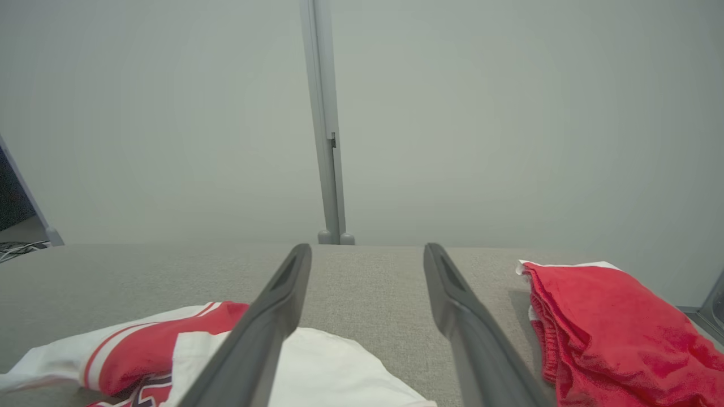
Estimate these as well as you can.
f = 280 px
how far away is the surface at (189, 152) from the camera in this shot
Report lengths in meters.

0.744 meters.

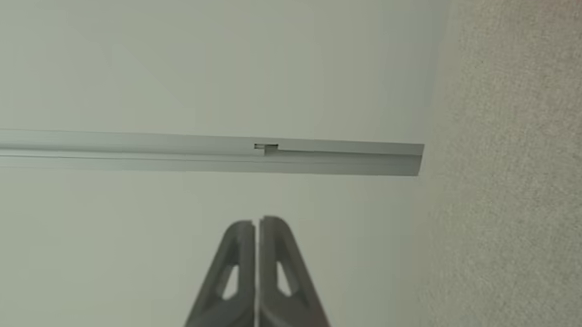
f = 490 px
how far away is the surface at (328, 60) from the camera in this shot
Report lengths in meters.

0.694 meters.

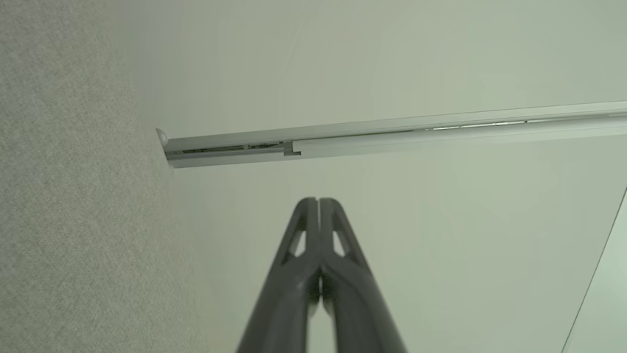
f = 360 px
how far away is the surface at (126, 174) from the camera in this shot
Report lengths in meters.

0.309 meters.

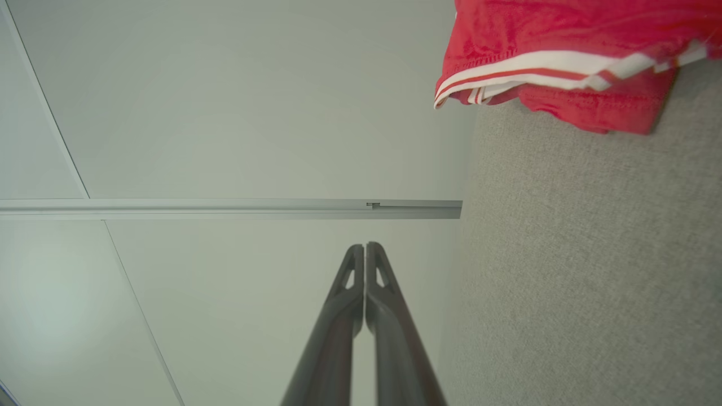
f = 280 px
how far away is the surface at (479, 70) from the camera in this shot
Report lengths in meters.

0.193 meters.

